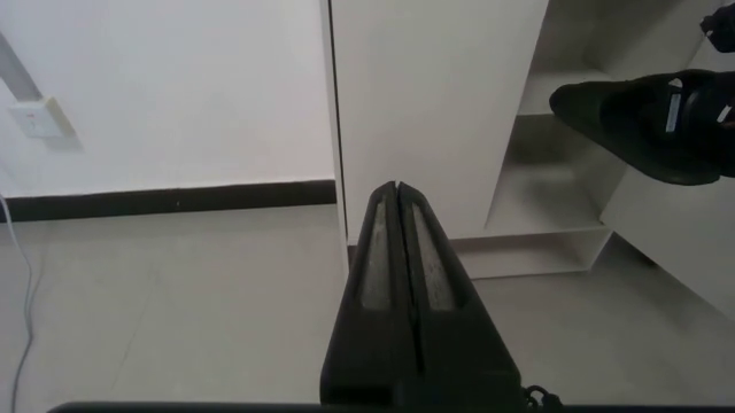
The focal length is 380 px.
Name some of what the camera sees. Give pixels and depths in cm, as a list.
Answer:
- grey floor tiles (172, 310): 59.7 cm

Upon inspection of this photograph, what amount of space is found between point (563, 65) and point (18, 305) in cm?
96.0

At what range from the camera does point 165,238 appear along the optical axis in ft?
2.260

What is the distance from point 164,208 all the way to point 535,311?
2.269 feet

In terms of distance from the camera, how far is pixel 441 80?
38.1 cm

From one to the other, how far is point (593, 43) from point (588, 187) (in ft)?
0.738

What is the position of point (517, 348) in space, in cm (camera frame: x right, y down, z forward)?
(23.3, 21.0, 56.4)

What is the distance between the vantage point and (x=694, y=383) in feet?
1.738

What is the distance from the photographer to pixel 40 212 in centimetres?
69.3

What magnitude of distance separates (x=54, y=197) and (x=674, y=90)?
35.83 inches

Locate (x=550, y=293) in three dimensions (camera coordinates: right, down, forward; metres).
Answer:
(0.315, 0.140, 0.627)

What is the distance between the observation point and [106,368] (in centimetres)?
53.7

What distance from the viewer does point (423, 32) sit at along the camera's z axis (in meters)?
0.347

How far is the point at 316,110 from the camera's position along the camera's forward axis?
0.620 m

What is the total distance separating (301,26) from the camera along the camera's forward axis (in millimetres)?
536
